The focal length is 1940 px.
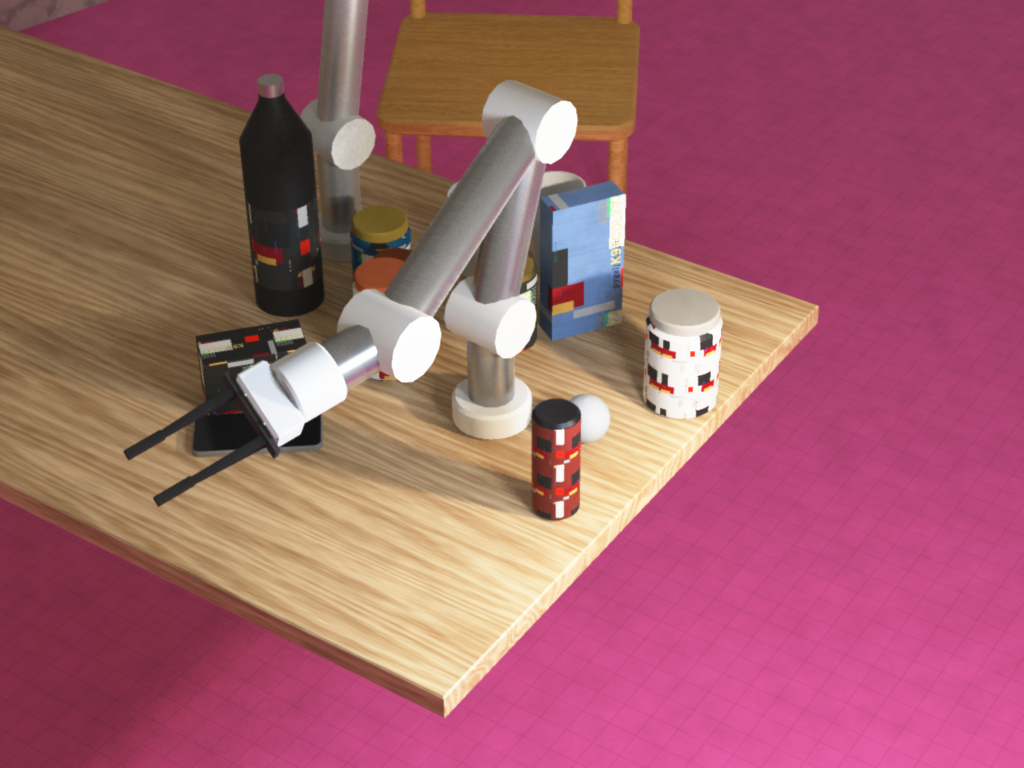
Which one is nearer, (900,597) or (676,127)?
(900,597)

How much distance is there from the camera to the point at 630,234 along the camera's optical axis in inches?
151.05

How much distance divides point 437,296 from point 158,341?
58.6cm

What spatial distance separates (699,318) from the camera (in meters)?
2.209

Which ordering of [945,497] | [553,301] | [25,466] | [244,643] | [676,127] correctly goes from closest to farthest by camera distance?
[25,466] → [553,301] → [244,643] → [945,497] → [676,127]

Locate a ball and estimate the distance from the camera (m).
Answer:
[592, 417], 2.207 m

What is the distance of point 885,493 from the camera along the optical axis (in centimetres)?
319.4

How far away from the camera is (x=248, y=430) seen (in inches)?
88.73

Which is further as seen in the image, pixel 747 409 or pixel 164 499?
pixel 747 409

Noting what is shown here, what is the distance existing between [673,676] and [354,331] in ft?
3.733

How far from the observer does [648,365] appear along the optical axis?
7.402ft

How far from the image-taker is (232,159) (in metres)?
2.771

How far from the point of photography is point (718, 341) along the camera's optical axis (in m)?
2.231

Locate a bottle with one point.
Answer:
(281, 205)

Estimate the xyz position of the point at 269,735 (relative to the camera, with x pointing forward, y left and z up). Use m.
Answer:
(2.774, 0.346, -0.501)

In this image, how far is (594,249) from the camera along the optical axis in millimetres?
2352

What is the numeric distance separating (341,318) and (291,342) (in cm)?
36.2

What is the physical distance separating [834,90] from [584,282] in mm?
2099

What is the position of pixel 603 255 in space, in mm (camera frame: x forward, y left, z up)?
(2363, -111, 156)
